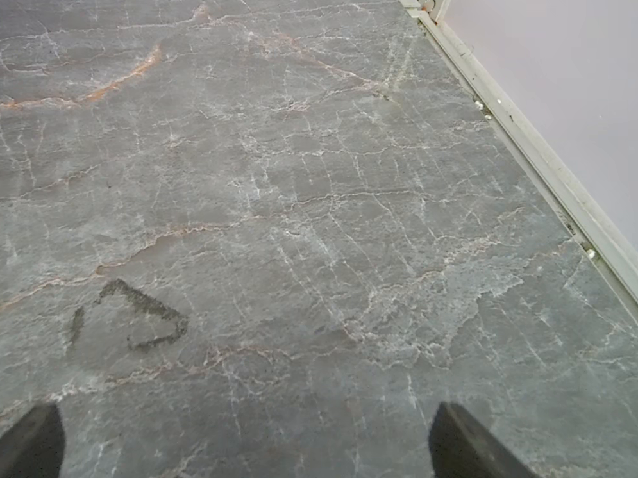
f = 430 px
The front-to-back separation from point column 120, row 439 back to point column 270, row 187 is eight centimetres.
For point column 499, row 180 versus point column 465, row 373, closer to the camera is point column 465, row 373.
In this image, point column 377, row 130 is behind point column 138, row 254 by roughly eight centimetres.
